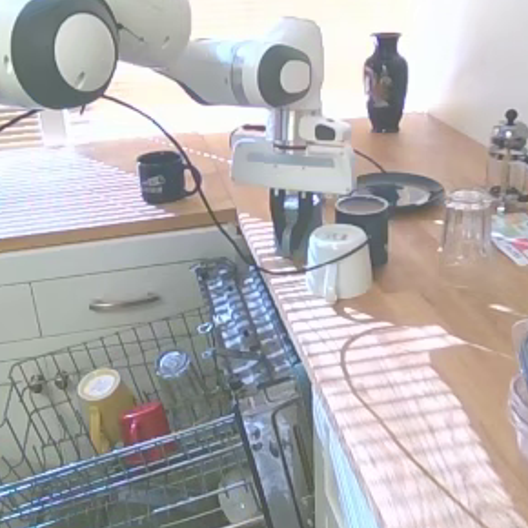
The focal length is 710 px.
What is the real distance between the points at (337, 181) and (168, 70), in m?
0.300
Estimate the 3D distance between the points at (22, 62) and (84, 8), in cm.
7.3
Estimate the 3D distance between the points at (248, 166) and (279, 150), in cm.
6.5
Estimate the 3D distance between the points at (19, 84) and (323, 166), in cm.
53.9
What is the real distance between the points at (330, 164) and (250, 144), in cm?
13.2
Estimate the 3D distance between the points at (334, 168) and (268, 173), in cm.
10.7
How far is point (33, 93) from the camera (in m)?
0.633
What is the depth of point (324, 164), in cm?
107.4
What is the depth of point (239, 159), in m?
1.122
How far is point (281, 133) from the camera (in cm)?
105.8
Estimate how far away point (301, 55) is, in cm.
99.0
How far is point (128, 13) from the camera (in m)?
0.729
